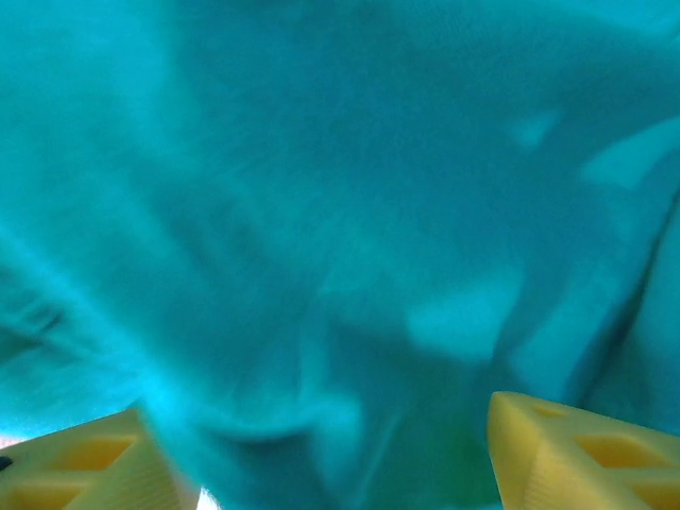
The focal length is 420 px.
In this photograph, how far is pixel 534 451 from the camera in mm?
72

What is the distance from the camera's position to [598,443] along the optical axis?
0.233 ft

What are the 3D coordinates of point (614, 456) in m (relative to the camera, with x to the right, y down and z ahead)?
(0.047, 0.034, 0.071)

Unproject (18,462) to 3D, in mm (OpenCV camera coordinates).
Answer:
(-50, 32, 64)

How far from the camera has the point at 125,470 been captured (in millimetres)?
62

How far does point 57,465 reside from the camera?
67 mm

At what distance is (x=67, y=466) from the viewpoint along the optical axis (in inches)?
2.71

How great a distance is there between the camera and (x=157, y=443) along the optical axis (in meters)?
0.07

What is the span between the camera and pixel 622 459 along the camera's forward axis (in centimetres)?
7.1

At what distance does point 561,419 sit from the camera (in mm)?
75

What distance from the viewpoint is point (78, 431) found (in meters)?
0.07

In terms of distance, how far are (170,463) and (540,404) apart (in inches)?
2.82

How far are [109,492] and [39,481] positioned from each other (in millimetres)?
11

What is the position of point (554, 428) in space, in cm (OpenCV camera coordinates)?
(3.7, 3.0, 7.2)
